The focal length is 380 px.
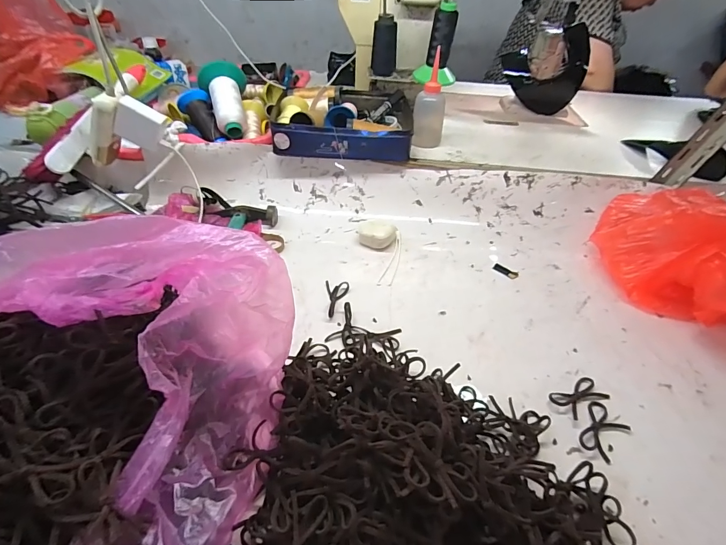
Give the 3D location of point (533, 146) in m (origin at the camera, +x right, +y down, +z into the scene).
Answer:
(0.349, -0.259, 0.756)

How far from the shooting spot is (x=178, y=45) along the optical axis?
174.0 cm

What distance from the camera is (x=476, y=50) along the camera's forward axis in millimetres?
1730

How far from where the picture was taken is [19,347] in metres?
0.34

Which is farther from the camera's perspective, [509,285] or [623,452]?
[509,285]

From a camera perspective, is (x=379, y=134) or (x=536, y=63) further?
(x=536, y=63)

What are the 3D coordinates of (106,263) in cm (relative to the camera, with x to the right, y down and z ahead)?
(-22.4, -0.8, 33.5)

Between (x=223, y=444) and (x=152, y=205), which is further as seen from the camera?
(x=152, y=205)

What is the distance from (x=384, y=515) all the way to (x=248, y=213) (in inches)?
20.44

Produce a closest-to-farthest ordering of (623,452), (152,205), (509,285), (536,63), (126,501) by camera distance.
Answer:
(126,501) < (623,452) < (509,285) < (152,205) < (536,63)

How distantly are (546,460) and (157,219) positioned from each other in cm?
45.8

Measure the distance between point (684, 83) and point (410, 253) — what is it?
2310 millimetres

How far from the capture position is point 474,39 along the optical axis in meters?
1.71

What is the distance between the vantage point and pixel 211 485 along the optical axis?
321mm

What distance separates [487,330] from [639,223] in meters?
0.30

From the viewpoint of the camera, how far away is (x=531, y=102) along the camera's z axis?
0.88 m

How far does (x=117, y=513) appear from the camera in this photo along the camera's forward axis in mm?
278

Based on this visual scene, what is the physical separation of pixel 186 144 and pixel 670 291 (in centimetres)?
81.6

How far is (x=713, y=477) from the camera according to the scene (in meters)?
0.39

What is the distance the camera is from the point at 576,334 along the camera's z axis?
0.53 meters

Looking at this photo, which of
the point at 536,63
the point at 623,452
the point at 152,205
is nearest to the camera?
the point at 623,452

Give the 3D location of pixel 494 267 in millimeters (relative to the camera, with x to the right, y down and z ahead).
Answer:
(219, -8, 621)

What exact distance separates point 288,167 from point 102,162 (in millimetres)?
314
